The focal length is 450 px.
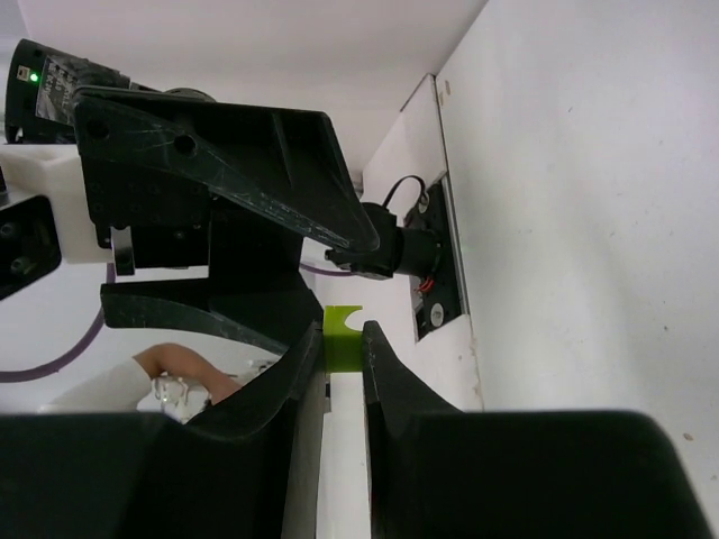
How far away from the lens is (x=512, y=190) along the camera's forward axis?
18.49 inches

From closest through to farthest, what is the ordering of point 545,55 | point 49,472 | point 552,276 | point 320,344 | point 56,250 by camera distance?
point 49,472, point 320,344, point 56,250, point 552,276, point 545,55

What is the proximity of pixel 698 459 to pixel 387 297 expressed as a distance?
0.50 meters

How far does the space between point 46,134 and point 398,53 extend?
53.0 centimetres

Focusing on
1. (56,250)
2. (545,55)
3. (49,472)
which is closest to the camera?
(49,472)

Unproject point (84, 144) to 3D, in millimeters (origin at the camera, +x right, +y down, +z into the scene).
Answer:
(-107, -50, 170)

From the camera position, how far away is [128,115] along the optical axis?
0.539ft

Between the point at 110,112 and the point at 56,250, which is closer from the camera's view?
the point at 110,112

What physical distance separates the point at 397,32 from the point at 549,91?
277mm

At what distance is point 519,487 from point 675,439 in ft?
1.09

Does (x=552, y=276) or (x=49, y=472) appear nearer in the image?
(x=49, y=472)

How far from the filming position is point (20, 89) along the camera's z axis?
230 millimetres

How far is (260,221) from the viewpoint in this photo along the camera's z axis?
9.11 inches

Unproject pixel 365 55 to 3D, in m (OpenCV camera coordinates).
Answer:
(0.006, -0.319, 0.649)

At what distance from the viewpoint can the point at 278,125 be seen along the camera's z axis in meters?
0.19

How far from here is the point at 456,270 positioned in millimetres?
546

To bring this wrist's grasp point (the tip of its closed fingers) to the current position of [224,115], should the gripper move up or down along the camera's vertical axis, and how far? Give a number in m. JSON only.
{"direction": "up", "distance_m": 0.086}

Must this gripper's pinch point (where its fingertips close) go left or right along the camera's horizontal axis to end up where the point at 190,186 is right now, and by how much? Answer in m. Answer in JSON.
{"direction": "left", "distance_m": 0.075}

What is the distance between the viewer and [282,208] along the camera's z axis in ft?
0.53

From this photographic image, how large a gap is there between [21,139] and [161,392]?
3.055 ft

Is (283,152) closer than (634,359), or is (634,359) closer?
(283,152)

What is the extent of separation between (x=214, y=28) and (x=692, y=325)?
2.082ft

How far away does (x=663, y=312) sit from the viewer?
11.91 inches

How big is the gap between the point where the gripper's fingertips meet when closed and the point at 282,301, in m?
0.08

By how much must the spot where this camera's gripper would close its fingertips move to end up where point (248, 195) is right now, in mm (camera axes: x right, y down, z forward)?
(-37, -48, 17)

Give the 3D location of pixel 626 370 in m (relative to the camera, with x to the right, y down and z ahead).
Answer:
(0.194, 0.071, 0.323)

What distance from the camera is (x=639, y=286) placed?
0.32 meters
